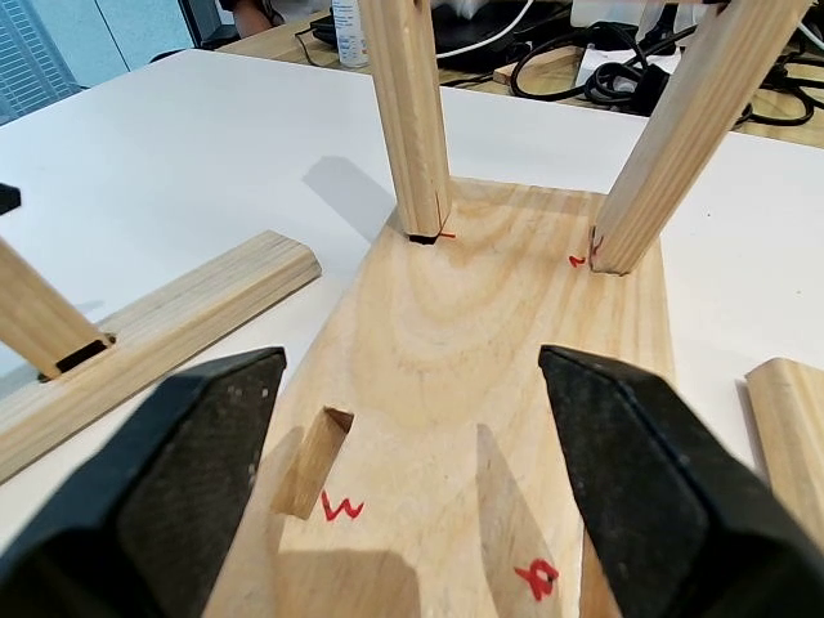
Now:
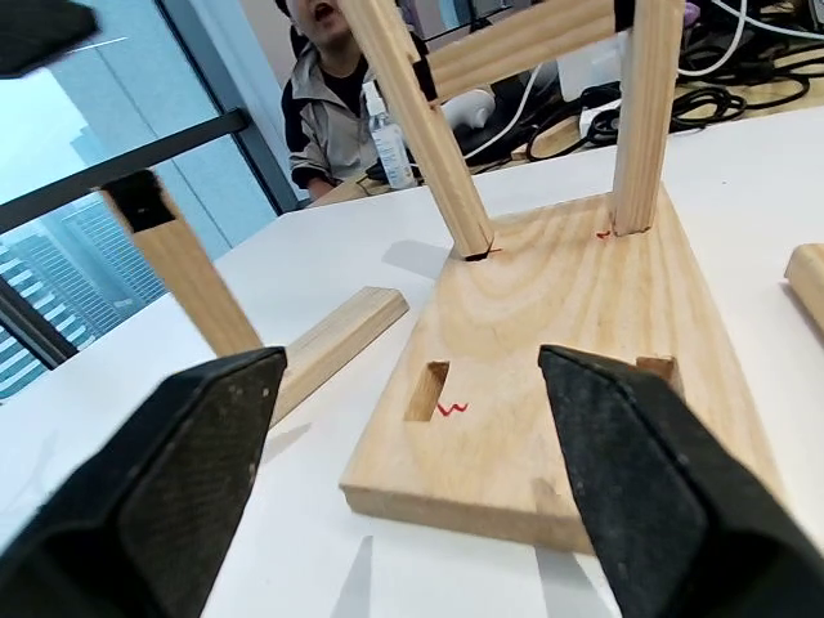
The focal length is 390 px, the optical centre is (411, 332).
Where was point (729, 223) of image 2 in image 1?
[704, 277]
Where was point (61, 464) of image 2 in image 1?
out of view
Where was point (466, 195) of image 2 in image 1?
[431, 151]
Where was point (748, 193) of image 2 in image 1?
[731, 242]
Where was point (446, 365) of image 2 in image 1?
[349, 417]
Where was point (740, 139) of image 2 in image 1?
[737, 161]
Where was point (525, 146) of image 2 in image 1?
[513, 67]
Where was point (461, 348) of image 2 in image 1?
[374, 394]
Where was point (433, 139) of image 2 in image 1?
[405, 57]
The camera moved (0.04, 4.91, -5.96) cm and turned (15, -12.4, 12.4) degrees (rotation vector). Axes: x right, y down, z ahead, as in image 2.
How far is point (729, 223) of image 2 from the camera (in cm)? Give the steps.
Same point in image 1: (704, 277)
Lens distortion: small
Corrected for the turn = (704, 277) rotated by (-15, 12.4, -12.4) degrees = (840, 295)
Shift in x = 840 - 729 = 111 px
Pixels from centre = 840 - 411 = 429 px
Depth = (focal length * move right - pixels from centre * move ahead) / shift = (390 * 0.04 - 429 * (-5.96)) / 111 = (15.6 - (-2556.84)) / 111 = 2572.44 / 111 = 23.2 cm
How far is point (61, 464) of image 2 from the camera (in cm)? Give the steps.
Same point in image 1: out of view, so can't triangulate
Estimated depth: about 28.4 cm
